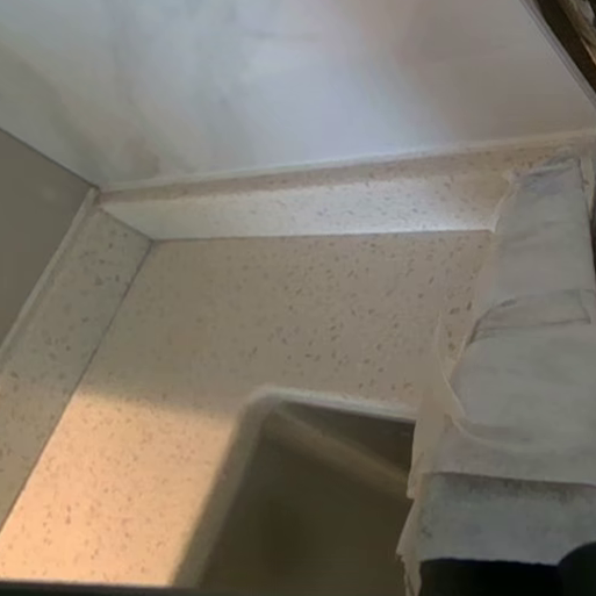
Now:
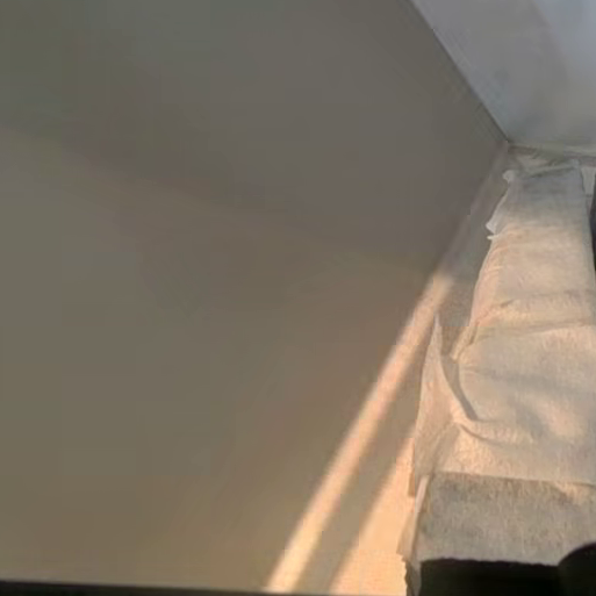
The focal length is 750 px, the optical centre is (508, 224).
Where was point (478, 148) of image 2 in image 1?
[40, 207]
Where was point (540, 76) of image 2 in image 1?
[32, 93]
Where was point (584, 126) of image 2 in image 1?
[133, 150]
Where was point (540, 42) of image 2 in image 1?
out of view
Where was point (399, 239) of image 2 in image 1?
out of view
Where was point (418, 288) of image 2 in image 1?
out of view
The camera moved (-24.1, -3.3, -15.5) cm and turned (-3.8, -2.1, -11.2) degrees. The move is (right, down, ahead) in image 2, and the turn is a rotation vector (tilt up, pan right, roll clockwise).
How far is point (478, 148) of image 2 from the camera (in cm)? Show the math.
Same point in image 1: (40, 207)
Lens distortion: small
Corrected for the turn = (40, 207) rotated by (3.8, 2.1, 11.2) degrees = (91, 71)
Parallax in x = 91 - 478 = -387 px
Pixels from centre = 91 - 508 = -417 px
Depth = (focal length * move right - pixels from centre * move ahead) / parallax = (750 * (-24.1) - (-417) * (-15.5)) / (-387) = (-18075 - 6463.5) / (-387) = -24538.5 / (-387) = 63.4 cm
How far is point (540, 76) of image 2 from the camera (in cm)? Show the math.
Same point in image 1: (32, 93)
Lens distortion: small
Corrected for the turn = (32, 93) rotated by (3.8, 2.1, 11.2) degrees = (100, -43)
Parallax in x = 100 - 540 = -440 px
Pixels from centre = 100 - 508 = -408 px
Depth = (focal length * move right - pixels from centre * move ahead) / parallax = (750 * (-24.1) - (-408) * (-15.5)) / (-440) = (-18075 - 6324) / (-440) = -24399 / (-440) = 55.5 cm
